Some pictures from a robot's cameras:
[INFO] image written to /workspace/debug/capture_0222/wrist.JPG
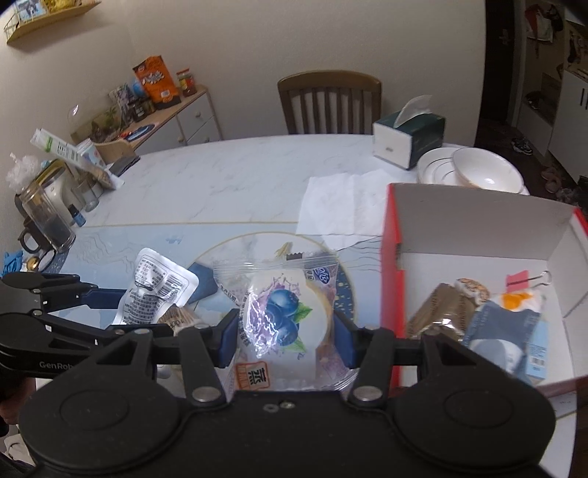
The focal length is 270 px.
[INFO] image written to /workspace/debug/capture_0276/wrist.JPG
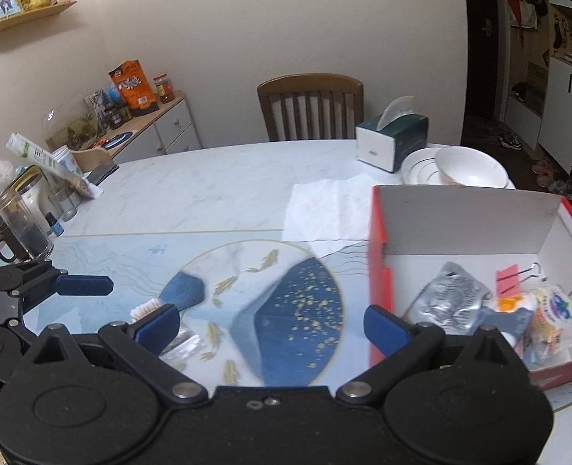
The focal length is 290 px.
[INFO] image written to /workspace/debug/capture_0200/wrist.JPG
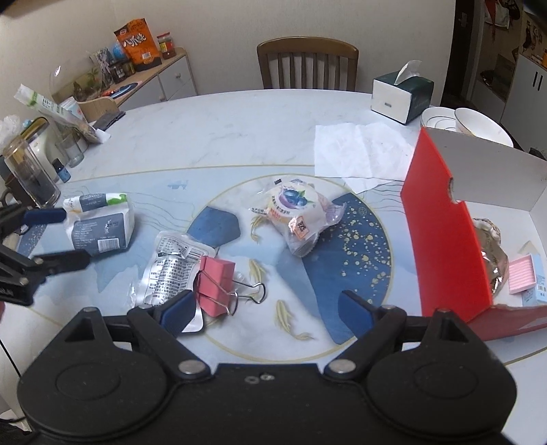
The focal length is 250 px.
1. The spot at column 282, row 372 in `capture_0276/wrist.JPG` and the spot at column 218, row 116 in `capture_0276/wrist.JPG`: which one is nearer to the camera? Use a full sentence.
In the depth comparison of the spot at column 282, row 372 in `capture_0276/wrist.JPG` and the spot at column 218, row 116 in `capture_0276/wrist.JPG`, the closer one is the spot at column 282, row 372 in `capture_0276/wrist.JPG`.
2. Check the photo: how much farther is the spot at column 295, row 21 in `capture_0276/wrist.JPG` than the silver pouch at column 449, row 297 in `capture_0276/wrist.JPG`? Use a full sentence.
From the camera, the spot at column 295, row 21 in `capture_0276/wrist.JPG` is more distant than the silver pouch at column 449, row 297 in `capture_0276/wrist.JPG` by 68.5 centimeters.
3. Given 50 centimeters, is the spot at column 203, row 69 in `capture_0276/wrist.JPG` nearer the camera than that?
no
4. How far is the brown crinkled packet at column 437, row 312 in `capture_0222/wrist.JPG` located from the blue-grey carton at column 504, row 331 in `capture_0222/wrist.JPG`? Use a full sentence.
From the brown crinkled packet at column 437, row 312 in `capture_0222/wrist.JPG` to the blue-grey carton at column 504, row 331 in `capture_0222/wrist.JPG` it is 7.9 centimeters.
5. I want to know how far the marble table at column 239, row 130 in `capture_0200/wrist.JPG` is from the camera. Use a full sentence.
The camera's distance to the marble table at column 239, row 130 in `capture_0200/wrist.JPG` comes out to 44.5 centimeters.
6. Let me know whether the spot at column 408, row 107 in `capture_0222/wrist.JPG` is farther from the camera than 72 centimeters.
no
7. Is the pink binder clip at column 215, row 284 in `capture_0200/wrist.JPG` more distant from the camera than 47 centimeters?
no
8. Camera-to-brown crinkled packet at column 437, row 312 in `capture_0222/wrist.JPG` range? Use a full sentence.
The camera is separated from the brown crinkled packet at column 437, row 312 in `capture_0222/wrist.JPG` by 23.6 centimeters.
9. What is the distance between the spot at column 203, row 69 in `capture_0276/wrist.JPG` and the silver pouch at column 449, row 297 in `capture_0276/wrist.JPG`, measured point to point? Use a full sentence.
The vector from the spot at column 203, row 69 in `capture_0276/wrist.JPG` to the silver pouch at column 449, row 297 in `capture_0276/wrist.JPG` has a length of 128.3 centimeters.
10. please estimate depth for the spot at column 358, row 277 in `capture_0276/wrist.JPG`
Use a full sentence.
The photo places the spot at column 358, row 277 in `capture_0276/wrist.JPG` at a depth of 34.6 centimeters.
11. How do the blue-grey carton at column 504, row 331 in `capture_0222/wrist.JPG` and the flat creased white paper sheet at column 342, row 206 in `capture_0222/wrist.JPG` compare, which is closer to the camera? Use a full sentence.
The nearer to the camera, of the blue-grey carton at column 504, row 331 in `capture_0222/wrist.JPG` and the flat creased white paper sheet at column 342, row 206 in `capture_0222/wrist.JPG`, is the blue-grey carton.
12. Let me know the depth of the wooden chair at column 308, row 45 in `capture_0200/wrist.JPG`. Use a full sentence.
The camera depth at the wooden chair at column 308, row 45 in `capture_0200/wrist.JPG` is 87.4 centimeters.
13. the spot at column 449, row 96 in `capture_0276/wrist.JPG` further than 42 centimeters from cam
yes
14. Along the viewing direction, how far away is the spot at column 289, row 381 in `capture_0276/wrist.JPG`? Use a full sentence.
The spot at column 289, row 381 in `capture_0276/wrist.JPG` is at a depth of 26.1 centimeters.
